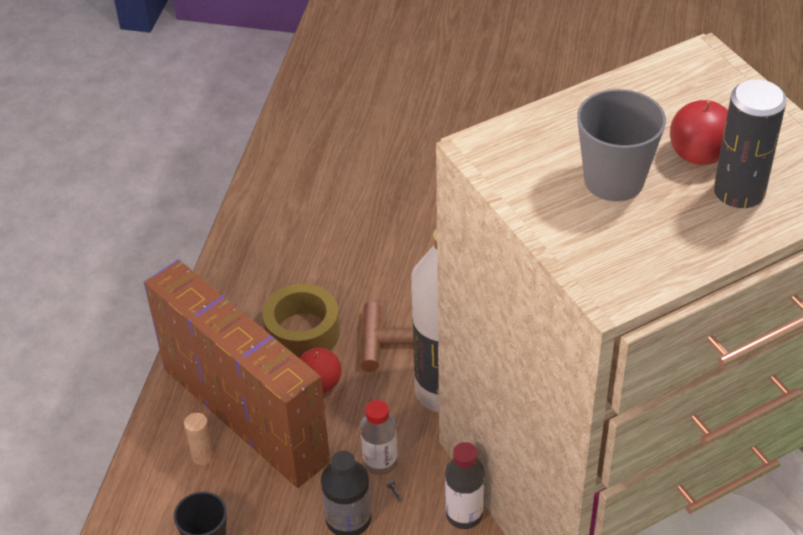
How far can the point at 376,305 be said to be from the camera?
208.2 cm

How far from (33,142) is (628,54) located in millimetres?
1570

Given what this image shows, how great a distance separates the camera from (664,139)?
60.44 inches

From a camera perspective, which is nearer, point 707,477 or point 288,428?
point 707,477

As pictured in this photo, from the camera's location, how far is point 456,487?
5.847 ft

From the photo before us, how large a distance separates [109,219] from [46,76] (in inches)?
22.10

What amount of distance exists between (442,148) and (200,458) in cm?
62.9

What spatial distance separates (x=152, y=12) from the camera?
3.67 metres

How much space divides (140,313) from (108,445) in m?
0.34

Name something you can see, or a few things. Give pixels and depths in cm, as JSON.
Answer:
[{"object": "cylinder", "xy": [199, 438], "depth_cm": 188.4}]

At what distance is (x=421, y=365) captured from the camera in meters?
1.92

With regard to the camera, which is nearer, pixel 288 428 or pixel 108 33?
pixel 288 428

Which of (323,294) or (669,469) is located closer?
(669,469)

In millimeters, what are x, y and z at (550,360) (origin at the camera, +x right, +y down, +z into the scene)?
(156, 98, 1488)

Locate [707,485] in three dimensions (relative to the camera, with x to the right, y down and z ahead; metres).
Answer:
(0.360, 0.256, 1.672)

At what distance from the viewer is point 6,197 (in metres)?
3.27

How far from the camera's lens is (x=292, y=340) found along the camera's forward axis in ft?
6.60

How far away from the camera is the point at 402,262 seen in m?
2.17
